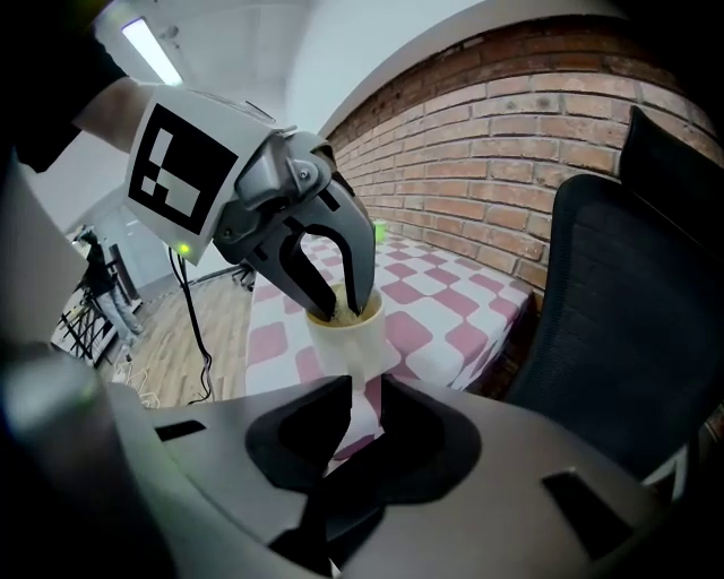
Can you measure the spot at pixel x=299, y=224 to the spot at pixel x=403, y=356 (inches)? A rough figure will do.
8 inches
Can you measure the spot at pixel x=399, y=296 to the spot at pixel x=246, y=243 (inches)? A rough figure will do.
12 inches
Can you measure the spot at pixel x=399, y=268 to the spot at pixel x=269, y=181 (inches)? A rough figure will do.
17 inches
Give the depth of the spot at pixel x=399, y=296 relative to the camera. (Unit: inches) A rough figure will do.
14 inches
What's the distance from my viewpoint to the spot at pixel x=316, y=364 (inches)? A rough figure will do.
9 inches
